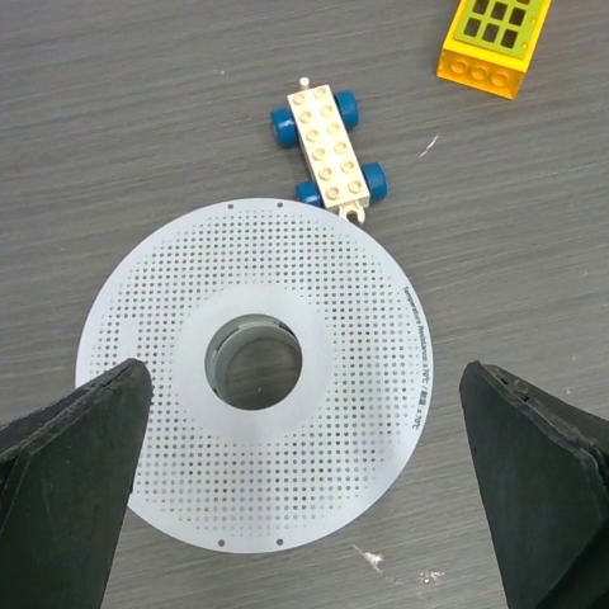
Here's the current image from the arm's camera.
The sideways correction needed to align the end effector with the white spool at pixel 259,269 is 3.4 cm to the left.
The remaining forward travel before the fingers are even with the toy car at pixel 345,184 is 22.3 cm.
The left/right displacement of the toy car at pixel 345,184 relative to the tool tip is 1.8 cm to the right.
